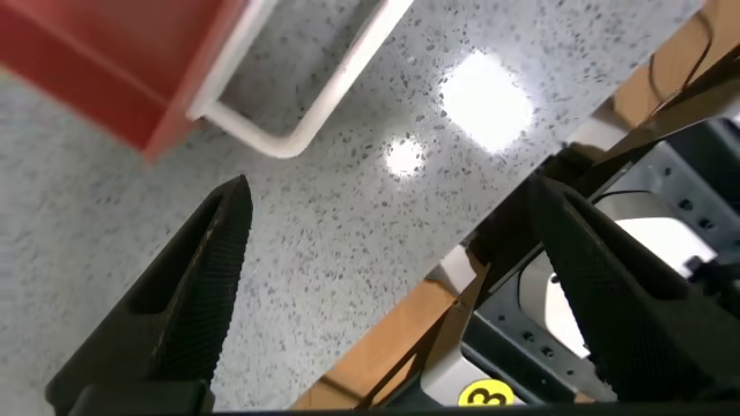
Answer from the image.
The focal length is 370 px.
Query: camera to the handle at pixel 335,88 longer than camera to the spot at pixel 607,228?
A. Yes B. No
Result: A
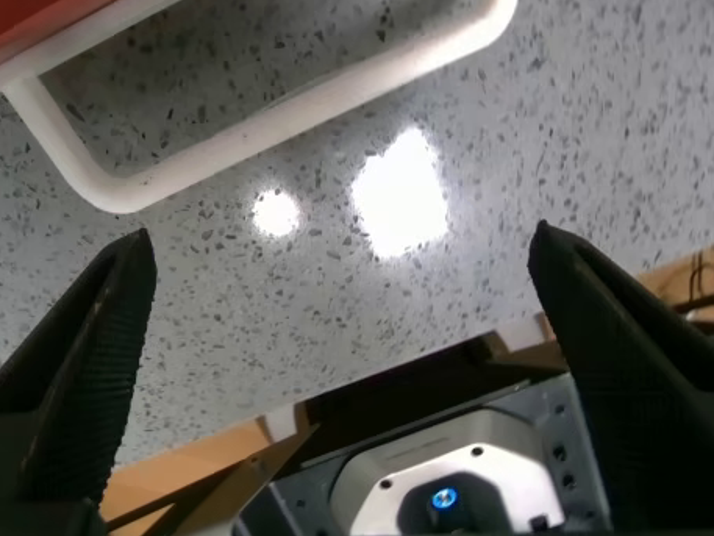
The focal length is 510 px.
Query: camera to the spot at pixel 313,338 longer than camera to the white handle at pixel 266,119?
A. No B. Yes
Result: B
